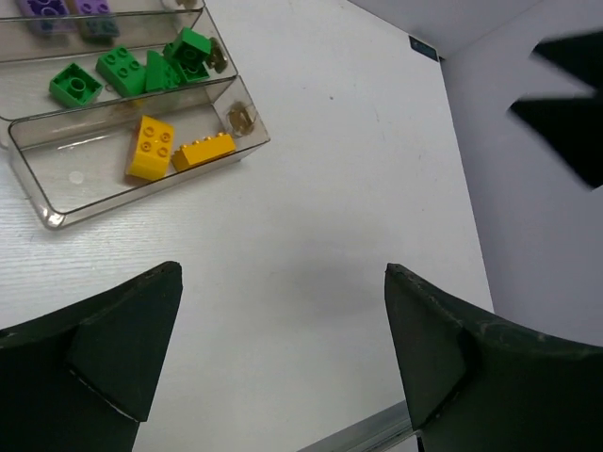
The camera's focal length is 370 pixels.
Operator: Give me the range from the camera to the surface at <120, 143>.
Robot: about 376 mm
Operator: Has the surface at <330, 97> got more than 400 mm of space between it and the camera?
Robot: yep
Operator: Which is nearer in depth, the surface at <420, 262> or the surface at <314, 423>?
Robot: the surface at <314, 423>
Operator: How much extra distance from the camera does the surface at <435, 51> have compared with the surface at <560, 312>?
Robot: about 132 mm
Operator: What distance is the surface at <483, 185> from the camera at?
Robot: about 845 mm
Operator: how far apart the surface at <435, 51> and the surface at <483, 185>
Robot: about 335 mm
